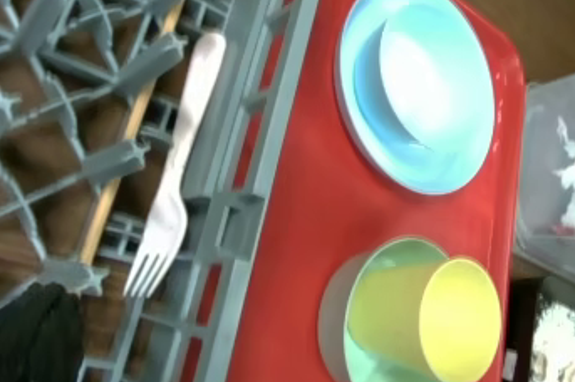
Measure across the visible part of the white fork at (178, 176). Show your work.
True span ≈ 15.8 cm
Edge pixels: (144, 297), (219, 33)
Apparent span = √((219 − 144)² + (297 − 33)²) = 274 px
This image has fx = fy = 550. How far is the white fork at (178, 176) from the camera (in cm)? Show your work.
Distance = focal length × true span / apparent span = 550 × 15.8 / 274 = 31.7 cm
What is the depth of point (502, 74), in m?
0.55
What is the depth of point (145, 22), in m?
0.32
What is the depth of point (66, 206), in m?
0.29
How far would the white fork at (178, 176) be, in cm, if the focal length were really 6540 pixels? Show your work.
Distance = focal length × true span / apparent span = 6540 × 15.8 / 274 = 377.1 cm
